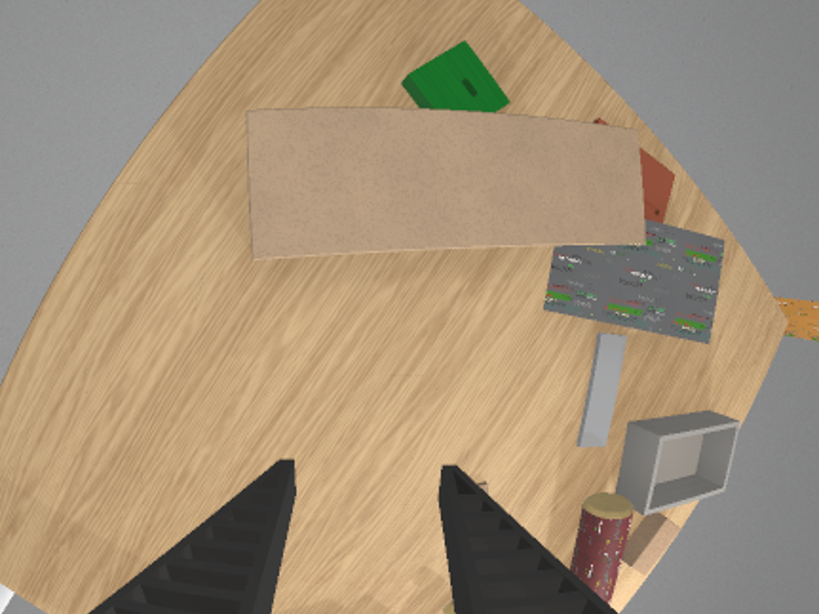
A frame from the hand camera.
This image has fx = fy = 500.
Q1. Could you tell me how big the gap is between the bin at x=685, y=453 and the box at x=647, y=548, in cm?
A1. 2.6

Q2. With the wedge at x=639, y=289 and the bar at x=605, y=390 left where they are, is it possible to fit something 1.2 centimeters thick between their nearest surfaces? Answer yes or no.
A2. No.

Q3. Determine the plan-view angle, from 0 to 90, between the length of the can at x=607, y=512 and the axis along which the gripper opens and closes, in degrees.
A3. 89

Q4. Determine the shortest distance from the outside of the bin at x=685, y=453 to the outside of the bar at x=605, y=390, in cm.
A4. 2.9

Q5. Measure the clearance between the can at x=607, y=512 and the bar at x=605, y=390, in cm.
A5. 5.3

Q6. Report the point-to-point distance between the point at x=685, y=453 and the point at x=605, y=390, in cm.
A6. 16.6

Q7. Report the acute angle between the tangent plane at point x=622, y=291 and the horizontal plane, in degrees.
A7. 23

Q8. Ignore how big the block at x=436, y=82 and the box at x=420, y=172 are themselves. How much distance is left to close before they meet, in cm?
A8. 0.7

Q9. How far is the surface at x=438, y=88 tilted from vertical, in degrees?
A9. 90

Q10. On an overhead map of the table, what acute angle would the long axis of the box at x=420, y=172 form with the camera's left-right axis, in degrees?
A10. 3

